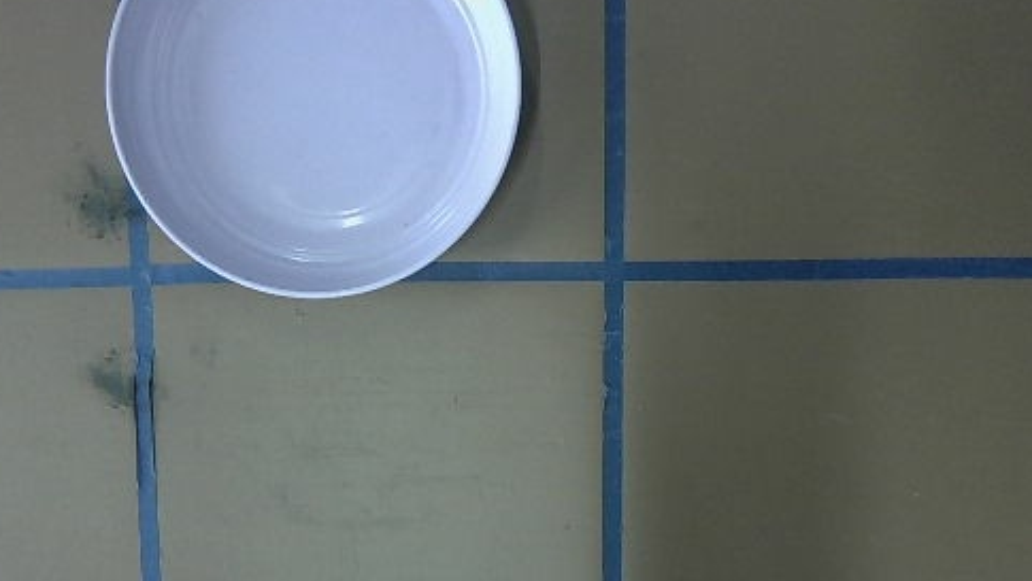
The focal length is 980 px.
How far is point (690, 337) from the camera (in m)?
0.49
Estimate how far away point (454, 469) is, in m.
0.50
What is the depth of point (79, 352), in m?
0.51
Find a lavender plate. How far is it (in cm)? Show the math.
Pixel: (315, 81)
Opposite edges: (107, 84), (520, 84)
Apparent size = 520 - 107 = 413 px
Actual size ≈ 19.9 cm
Depth = focal length × actual size / apparent size = 980 × 19.9 / 413 = 47.2 cm
